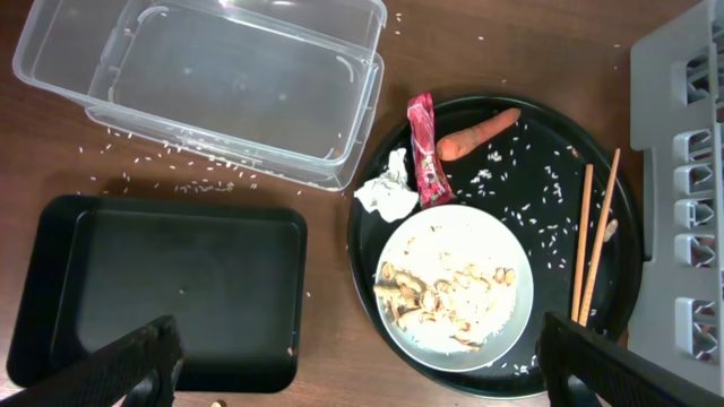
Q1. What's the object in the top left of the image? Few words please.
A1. A clear plastic container

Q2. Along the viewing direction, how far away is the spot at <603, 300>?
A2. About 453 mm.

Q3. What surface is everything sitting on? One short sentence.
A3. Everything is on a brown wooden tabletop.

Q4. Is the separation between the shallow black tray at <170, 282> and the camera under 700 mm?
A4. Yes.

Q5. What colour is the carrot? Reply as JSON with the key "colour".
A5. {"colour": "orange"}

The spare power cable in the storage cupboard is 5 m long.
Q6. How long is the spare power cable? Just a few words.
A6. 5 m long

